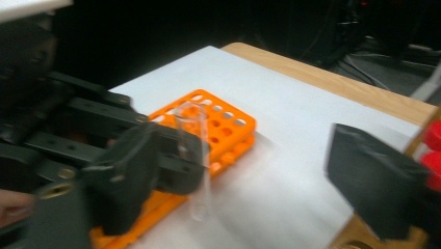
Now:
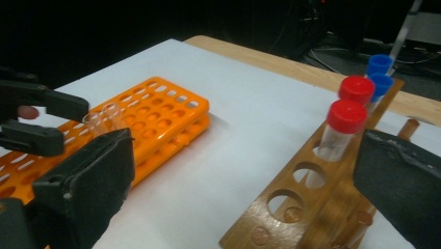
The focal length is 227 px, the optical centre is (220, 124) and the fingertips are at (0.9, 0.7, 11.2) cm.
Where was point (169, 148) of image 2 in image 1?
[213, 167]
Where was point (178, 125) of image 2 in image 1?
[226, 144]
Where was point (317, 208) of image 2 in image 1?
out of view
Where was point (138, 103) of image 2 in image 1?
[184, 116]
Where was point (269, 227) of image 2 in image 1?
out of view
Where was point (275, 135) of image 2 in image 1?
[323, 159]
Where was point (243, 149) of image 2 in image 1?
[290, 173]
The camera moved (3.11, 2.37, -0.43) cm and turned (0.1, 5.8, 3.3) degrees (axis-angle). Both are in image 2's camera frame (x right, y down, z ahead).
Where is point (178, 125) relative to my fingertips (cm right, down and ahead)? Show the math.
Same point in image 1: (226, 144)
Lens distortion: small
With the camera's turn undone = (226, 144) rotated by (-0.1, -5.8, -3.3) degrees = (204, 145)
Parallax in x = 204 - 178 = 26 px
Pixels from centre = 204 - 220 = -16 px
Depth = (focal length × move right - pixels from centre × move ahead) / parallax = (227 × 3.11 - (-16) × (-0.43)) / 26 = (705.97 - 6.88) / 26 = 699.09 / 26 = 26.9 cm
Right of the camera = (x - centre x) × depth / focal length = (178 - 220) × 26.9 / 227 = -5.0 cm
Down from the camera = (y - centre y) × depth / focal length = (125 - 124) × 26.9 / 227 = 0.1 cm
Offset = (right, down, depth) - fingertips = (-5.0, 0.1, 26.9) - (0.9, 0.7, 11.2) = (-5.9, -0.6, 15.7) cm
Between the fingers? no
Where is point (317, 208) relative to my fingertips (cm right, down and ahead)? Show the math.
Same point in image 1: out of view, so can't triangulate
Estimated depth ≈ 13.9 cm
Right of the camera = (x - centre x) × depth / focal length = (317 - 220) × 13.9 / 227 = 5.9 cm
Down from the camera = (y - centre y) × depth / focal length = (208 - 124) × 13.9 / 227 = 5.1 cm
Offset = (right, down, depth) - fingertips = (5.9, 5.1, 13.9) - (0.9, 0.7, 11.2) = (5.0, 4.4, 2.7) cm
Between the fingers? no
